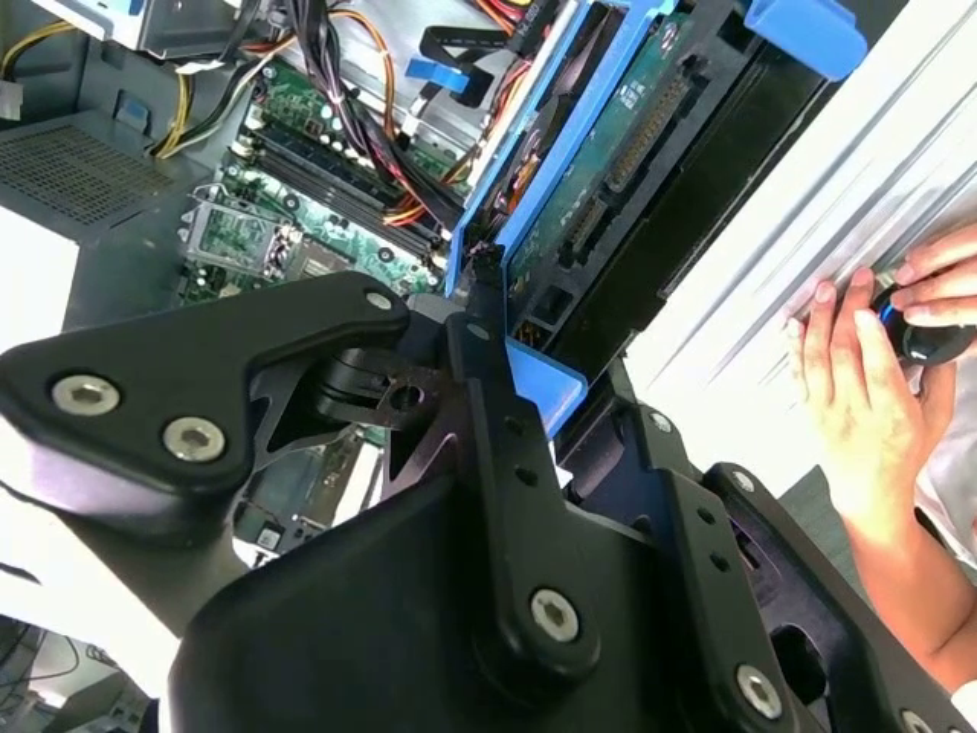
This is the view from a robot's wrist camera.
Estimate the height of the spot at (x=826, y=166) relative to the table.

Roughly 0.0 cm

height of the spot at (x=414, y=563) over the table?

Roughly 38.2 cm

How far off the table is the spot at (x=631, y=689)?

Roughly 39.0 cm

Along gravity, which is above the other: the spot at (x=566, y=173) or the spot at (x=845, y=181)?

The spot at (x=566, y=173)

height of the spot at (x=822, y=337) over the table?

Roughly 2.4 cm

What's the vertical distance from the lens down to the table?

Roughly 43.0 cm

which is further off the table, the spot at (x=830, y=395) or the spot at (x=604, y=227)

The spot at (x=604, y=227)

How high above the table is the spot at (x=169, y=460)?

Roughly 38.3 cm

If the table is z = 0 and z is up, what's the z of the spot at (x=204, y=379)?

Roughly 37.0 cm

